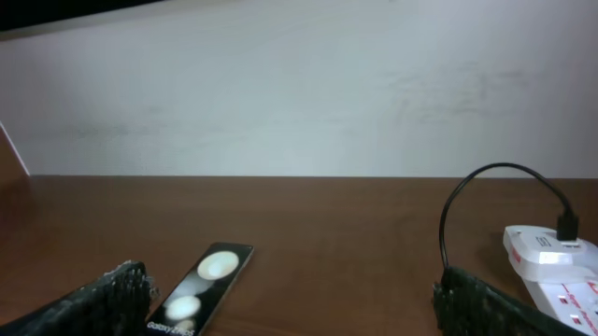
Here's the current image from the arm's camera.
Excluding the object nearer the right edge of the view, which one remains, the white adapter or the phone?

the phone

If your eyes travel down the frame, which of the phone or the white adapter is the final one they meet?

the phone

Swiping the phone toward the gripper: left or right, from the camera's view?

right

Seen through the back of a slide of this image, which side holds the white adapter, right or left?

left

